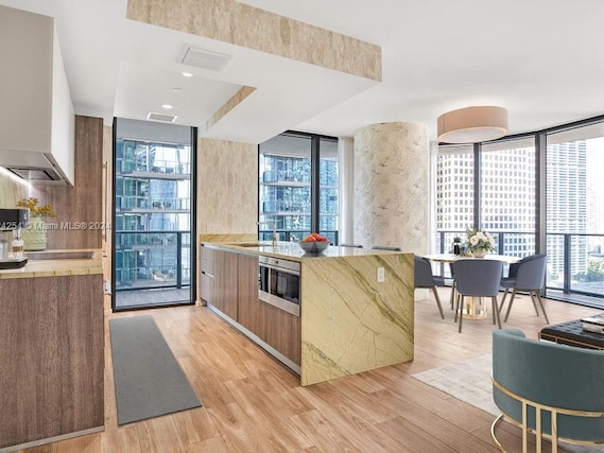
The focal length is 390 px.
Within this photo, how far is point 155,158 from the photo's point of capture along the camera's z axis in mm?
5639

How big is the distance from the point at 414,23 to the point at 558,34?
49.4 inches

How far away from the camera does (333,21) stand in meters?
2.92

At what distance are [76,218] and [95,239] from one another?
29cm

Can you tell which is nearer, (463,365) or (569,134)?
(463,365)

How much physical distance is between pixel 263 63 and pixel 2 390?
102 inches

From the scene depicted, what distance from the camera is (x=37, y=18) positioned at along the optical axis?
2.19 metres

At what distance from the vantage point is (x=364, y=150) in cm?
611

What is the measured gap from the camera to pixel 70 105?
11.5ft

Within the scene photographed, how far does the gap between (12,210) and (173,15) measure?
58.7 inches

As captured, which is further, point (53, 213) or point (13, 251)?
point (53, 213)

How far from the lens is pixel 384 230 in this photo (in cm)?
590

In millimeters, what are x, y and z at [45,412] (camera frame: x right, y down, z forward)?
(-1385, 1003, 2158)

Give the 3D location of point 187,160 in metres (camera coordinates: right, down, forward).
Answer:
(-1.69, -0.97, 5.84)

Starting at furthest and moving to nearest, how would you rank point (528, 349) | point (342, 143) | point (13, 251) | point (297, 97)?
1. point (342, 143)
2. point (297, 97)
3. point (13, 251)
4. point (528, 349)

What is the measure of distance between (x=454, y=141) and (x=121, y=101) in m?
4.18

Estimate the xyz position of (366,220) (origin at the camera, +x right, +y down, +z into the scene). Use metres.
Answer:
(1.01, -0.10, 6.09)

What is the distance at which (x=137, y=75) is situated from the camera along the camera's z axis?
386 cm

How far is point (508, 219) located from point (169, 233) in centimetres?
565

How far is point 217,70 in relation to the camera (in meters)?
3.11

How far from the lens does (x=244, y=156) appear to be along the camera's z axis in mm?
5962

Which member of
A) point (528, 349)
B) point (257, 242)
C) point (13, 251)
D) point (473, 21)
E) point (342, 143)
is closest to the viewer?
point (528, 349)

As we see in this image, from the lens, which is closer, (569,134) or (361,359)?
(361,359)
